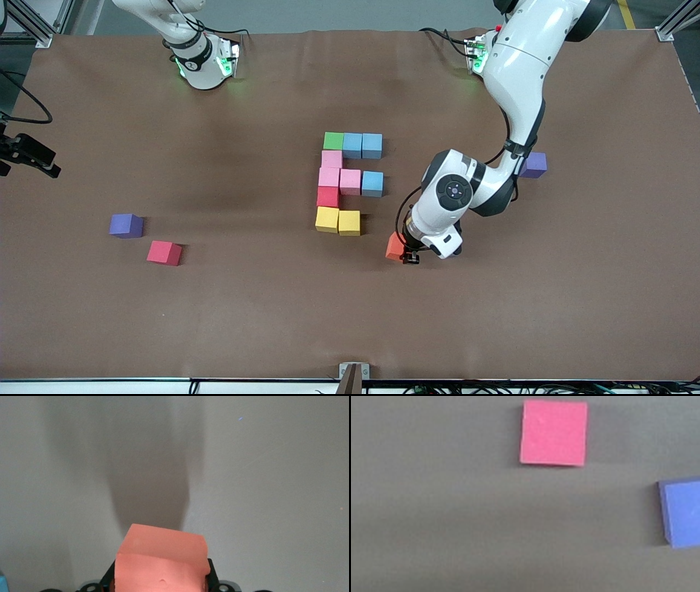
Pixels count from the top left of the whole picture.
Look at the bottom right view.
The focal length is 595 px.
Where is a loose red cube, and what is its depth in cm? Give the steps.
Position in the image: (552, 435)
Edges: (552, 466), (555, 400)
Size in the image = √((555 - 552)² + (466 - 400)²) = 66 px
Real size ≈ 6.1 cm
Depth = focal length × real size / size in the image = 595 × 6.1 / 66 = 55.0 cm
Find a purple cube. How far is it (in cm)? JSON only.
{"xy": [696, 510], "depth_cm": 55.0}
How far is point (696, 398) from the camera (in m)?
0.610
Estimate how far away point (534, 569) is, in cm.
60.8
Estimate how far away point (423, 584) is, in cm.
60.8
